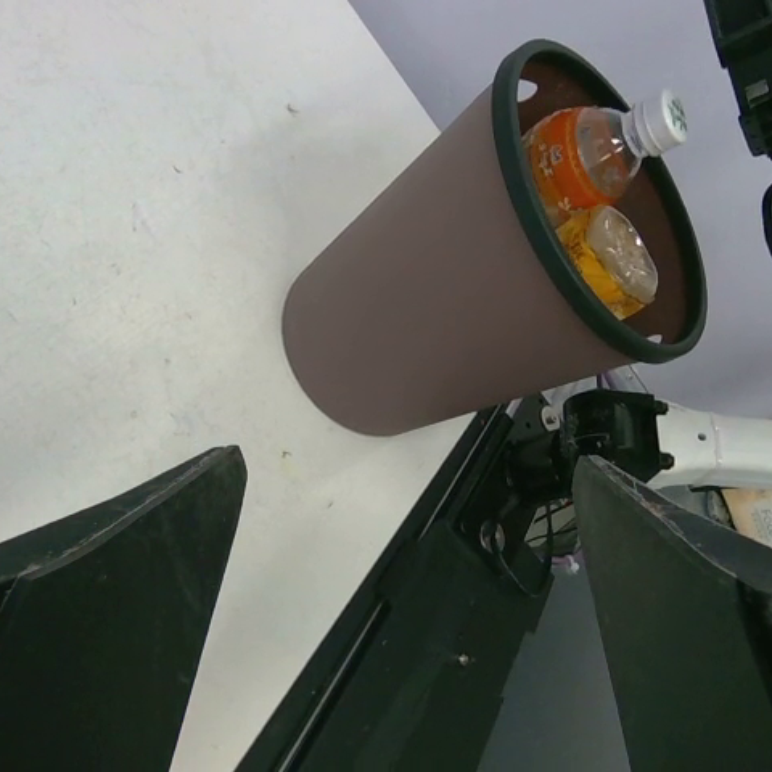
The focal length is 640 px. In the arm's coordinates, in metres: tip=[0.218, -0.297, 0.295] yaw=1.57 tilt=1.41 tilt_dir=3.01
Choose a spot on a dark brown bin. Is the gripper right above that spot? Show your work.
Dark brown bin: pixel (446, 306)
Spot straight below the gripper: (79, 600)
Gap right in the picture ≈ 0.115 m
Gap up in the picture ≈ 0.158 m
Picture right, in the arm's axes = (cos(yaw), sin(yaw)) = (cos(1.57), sin(1.57)) = (0.001, 1.000)
Picture up, in the arm's axes = (-sin(yaw), cos(yaw)) = (-1.000, 0.001)
Move = gap right · picture right + gap up · picture up = 0.115 · (0.001, 1.000) + 0.158 · (-1.000, 0.001) = (-0.158, 0.115) m
Target = tip + move = (0.218, -0.297) + (-0.158, 0.115) = (0.060, -0.182) m
Length of the move = √((-0.158)² + 0.115²) = 0.195 m
Lined up (within 0.02 m)? 0.195 ≥ 0.02, so no
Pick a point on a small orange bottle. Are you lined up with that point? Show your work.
Small orange bottle: pixel (587, 151)
Spot straight below the gripper: (79, 600)
Gap right in the picture ≈ 0.128 m
Gap up in the picture ≈ 0.213 m
Picture right, in the arm's axes = (cos(yaw), sin(yaw)) = (cos(1.57), sin(1.57)) = (0.001, 1.000)
Picture up, in the arm's axes = (-sin(yaw), cos(yaw)) = (-1.000, 0.001)
Move = gap right · picture right + gap up · picture up = 0.128 · (0.001, 1.000) + 0.213 · (-1.000, 0.001) = (-0.213, 0.128) m
Target = tip + move = (0.218, -0.297) + (-0.213, 0.128) = (0.005, -0.169) m
Length of the move = √((-0.213)² + 0.128²) = 0.249 m
Lined up (within 0.02 m)? 0.249 ≥ 0.02, so no
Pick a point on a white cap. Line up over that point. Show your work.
White cap: pixel (660, 119)
Spot straight below the gripper: (79, 600)
Gap right in the picture ≈ 0.141 m
Gap up in the picture ≈ 0.216 m
Picture right, in the arm's axes = (cos(yaw), sin(yaw)) = (cos(1.57), sin(1.57)) = (0.001, 1.000)
Picture up, in the arm's axes = (-sin(yaw), cos(yaw)) = (-1.000, 0.001)
Move = gap right · picture right + gap up · picture up = 0.141 · (0.001, 1.000) + 0.216 · (-1.000, 0.001) = (-0.216, 0.141) m
Target = tip + move = (0.218, -0.297) + (-0.216, 0.141) = (0.002, -0.156) m
Length of the move = √((-0.216)² + 0.141²) = 0.258 m
Lined up already (within 0.02 m)? 0.258 ≥ 0.02, so no
